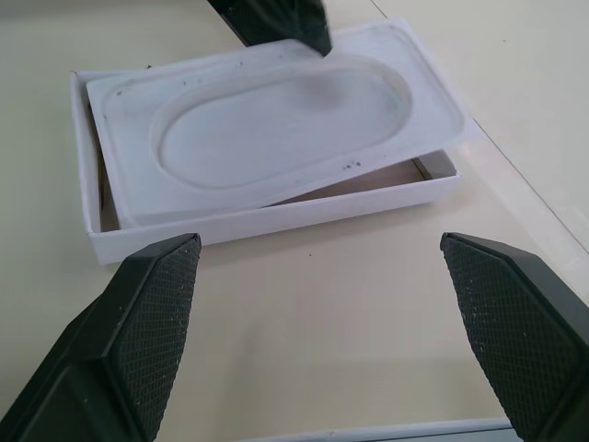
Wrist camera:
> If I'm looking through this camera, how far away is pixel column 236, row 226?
~0.158 metres
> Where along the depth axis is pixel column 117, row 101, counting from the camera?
~0.180 metres
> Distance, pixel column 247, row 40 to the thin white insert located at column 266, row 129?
~0.055 metres
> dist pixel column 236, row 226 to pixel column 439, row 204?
~0.124 metres
